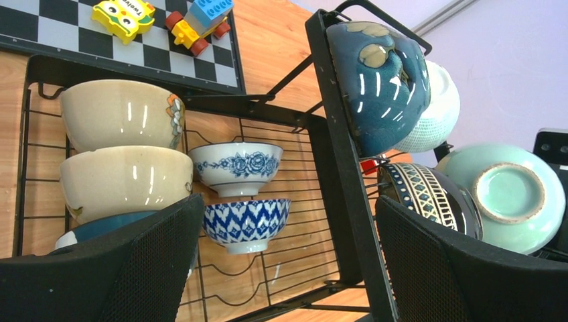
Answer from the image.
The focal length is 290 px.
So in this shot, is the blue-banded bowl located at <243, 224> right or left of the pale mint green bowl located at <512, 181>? left
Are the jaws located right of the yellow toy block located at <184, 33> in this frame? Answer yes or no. yes
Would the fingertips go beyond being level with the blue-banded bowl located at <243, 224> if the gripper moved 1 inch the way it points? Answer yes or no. no
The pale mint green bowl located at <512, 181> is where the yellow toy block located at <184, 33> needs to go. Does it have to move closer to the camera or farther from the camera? closer
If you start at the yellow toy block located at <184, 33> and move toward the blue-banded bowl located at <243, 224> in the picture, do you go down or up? down
